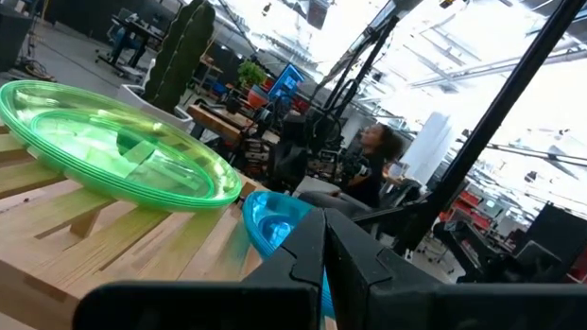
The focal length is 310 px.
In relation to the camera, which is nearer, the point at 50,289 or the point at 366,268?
the point at 366,268

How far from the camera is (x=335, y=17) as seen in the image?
17.227 feet

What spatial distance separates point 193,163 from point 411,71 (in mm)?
5719

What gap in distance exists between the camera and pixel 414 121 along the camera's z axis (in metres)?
5.38

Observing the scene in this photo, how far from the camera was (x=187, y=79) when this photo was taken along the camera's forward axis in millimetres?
625

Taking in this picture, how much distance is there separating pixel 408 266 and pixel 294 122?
555 millimetres

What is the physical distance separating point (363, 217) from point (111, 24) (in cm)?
634.1

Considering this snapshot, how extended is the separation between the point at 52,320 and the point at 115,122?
170 millimetres

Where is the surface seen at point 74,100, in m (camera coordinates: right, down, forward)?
(-0.165, -0.048, 0.232)

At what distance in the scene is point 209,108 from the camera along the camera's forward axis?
6.735 ft

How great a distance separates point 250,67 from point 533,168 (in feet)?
14.62

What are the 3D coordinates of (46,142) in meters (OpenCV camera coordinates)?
(-0.122, -0.011, 0.151)

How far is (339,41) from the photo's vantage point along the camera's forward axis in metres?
5.32

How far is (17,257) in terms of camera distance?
0.367ft

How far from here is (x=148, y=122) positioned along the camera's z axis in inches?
11.26

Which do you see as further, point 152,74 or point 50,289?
point 152,74

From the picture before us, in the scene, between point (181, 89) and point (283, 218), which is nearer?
point (283, 218)

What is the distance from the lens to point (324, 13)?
17.242 feet

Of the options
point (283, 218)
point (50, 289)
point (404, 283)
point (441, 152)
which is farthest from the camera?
point (441, 152)

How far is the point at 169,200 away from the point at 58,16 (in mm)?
6951

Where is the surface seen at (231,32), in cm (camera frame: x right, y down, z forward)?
(-106.6, -226.5, 526.7)

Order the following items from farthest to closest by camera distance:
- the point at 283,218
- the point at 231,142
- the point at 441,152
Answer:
the point at 441,152
the point at 231,142
the point at 283,218

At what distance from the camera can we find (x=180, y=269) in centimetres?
14.1
